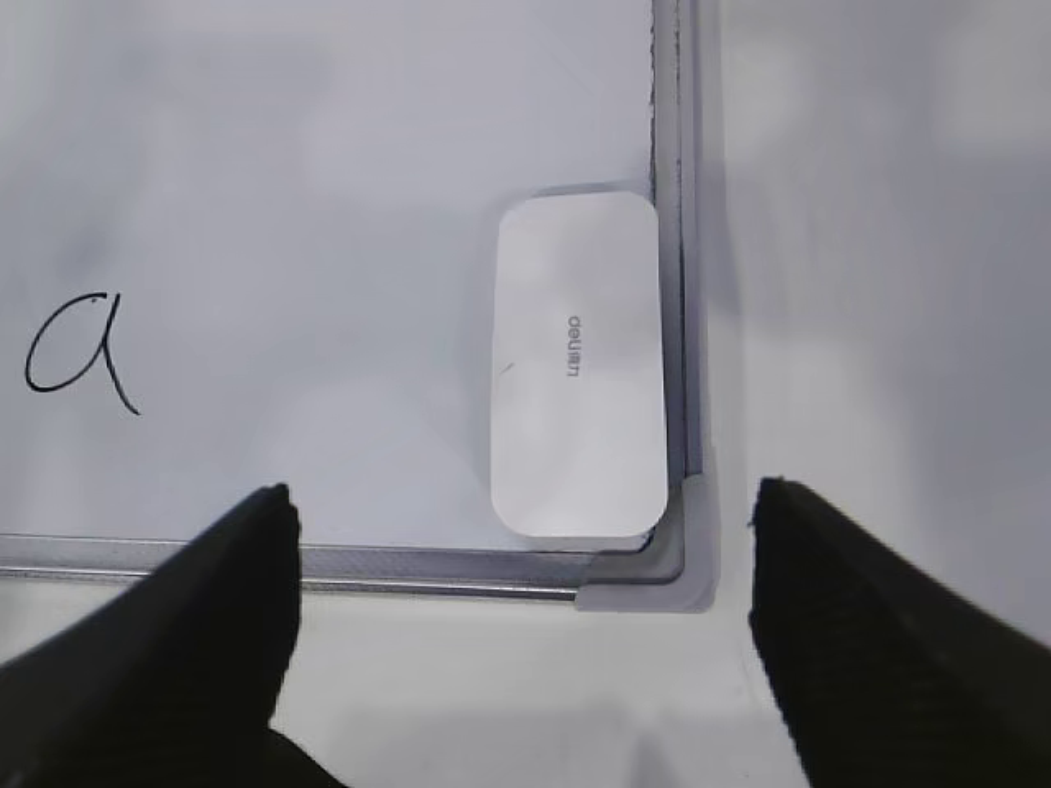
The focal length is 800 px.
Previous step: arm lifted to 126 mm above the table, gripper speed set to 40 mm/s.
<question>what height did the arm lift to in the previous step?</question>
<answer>126 mm</answer>
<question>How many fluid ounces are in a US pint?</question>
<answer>There are 16 US fluid ounces in a US pint.</answer>
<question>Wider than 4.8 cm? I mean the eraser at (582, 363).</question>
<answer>yes</answer>
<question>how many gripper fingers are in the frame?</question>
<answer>Two</answer>
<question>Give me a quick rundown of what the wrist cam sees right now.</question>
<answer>A framed whiteboard lies on a pale glossy surface, with its lower right corner in view. A white rounded rectangular object with small printed text sits in that corner, and there's a black handwritten mark on the left. Two dark gripper fingers show at the bottom, with nothing between their tips.</answer>
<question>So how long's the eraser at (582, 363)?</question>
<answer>about 14.2 cm</answer>
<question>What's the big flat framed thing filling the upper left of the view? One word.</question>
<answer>Whiteboard</answer>
